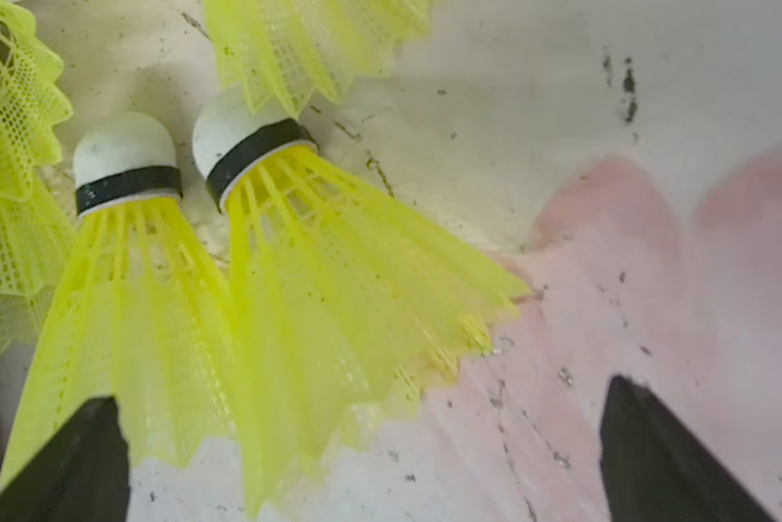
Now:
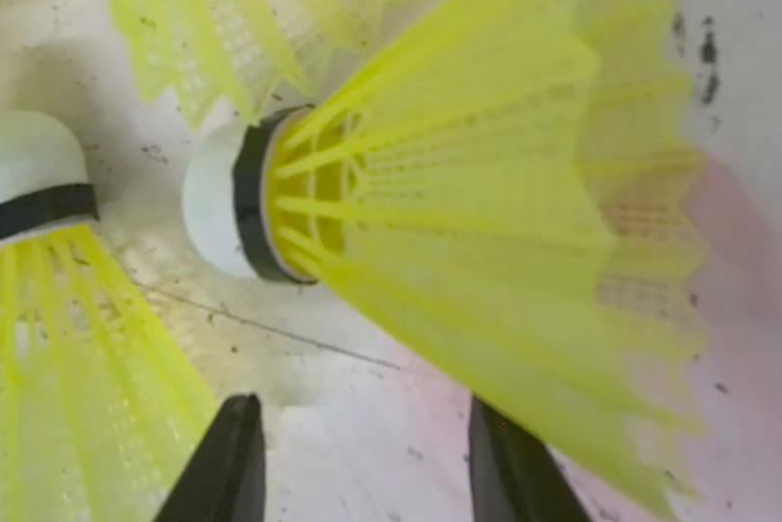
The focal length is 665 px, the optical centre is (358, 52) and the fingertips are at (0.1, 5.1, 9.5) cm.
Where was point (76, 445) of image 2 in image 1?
[160, 342]
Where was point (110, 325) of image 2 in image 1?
[185, 268]
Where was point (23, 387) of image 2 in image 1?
[124, 301]
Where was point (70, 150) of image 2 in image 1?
[166, 143]
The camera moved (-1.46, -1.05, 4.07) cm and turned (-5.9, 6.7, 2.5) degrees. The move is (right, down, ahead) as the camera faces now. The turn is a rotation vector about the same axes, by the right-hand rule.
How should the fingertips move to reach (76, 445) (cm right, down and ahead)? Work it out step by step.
In image 1: (160, 342)
Lens distortion: small
With the camera's turn undone = (160, 342) rotated by (5.9, -6.7, -2.5) degrees = (93, 284)
Parallax in y = 284 - 445 = -161 px
Pixels from centre = 284 - 52 = 232 px
Depth = (focal length × move down - pixels from centre × move ahead) / parallax = (665 × (-1.05) - 232 × 4.07) / (-161) = (-698.25 - 944.24) / (-161) = -1642.49 / (-161) = 10.2 cm
Right of the camera ≈ -4.3 cm
Down from the camera ≈ 5.6 cm
From the fingertips = (right, down, depth) - fingertips = (-4.3, 5.6, 10.2) - (0.1, 5.1, 9.5) = (-4.4, 0.5, 0.7) cm
Between the fingers? maybe
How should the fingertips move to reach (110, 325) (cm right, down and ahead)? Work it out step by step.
In image 1: (185, 268)
Lens distortion: small
With the camera's turn undone = (185, 268) rotated by (5.9, -6.7, -2.5) degrees = (114, 210)
Parallax in y = 210 - 325 = -115 px
Pixels from centre = 210 - 52 = 158 px
Depth = (focal length × move down - pixels from centre × move ahead) / parallax = (665 × (-1.05) - 158 × 4.07) / (-115) = (-698.25 - 643.06) / (-115) = -1341.31 / (-115) = 11.7 cm
Right of the camera ≈ -4.4 cm
Down from the camera ≈ 4.5 cm
From the fingertips = (right, down, depth) - fingertips = (-4.4, 4.5, 11.7) - (0.1, 5.1, 9.5) = (-4.5, -0.6, 2.2) cm
Between the fingers? no
